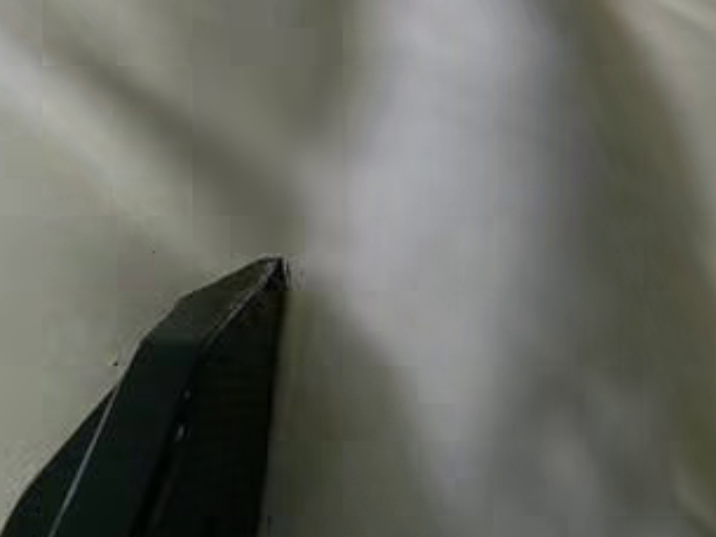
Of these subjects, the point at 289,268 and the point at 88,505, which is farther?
the point at 289,268

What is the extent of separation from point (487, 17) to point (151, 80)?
0.186 ft

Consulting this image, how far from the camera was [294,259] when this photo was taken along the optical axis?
0.123 metres

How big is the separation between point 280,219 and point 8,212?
0.104 ft

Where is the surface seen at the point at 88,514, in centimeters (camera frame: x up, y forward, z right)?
(-1.8, 7.6, -2.0)

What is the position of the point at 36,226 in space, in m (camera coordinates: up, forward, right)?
(0.005, 0.115, -0.036)

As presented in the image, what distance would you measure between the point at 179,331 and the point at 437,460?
0.032m

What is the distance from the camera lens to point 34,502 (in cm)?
7.8

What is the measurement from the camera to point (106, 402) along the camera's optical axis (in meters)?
0.084

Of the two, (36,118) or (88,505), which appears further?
(36,118)

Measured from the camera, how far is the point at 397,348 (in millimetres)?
112

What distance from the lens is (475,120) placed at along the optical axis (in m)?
0.137

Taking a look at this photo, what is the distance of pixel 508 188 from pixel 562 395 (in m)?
0.030

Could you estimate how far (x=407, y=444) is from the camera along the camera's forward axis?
0.342 ft

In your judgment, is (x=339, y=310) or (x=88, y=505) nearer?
(x=88, y=505)

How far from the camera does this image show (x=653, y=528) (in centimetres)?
11.5

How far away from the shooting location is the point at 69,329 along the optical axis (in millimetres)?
110

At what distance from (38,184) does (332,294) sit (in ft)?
0.121

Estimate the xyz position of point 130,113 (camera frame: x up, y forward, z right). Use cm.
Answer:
(2.0, 12.5, -2.9)

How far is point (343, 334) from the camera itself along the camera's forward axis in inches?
4.39

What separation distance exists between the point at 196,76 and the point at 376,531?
0.217 feet
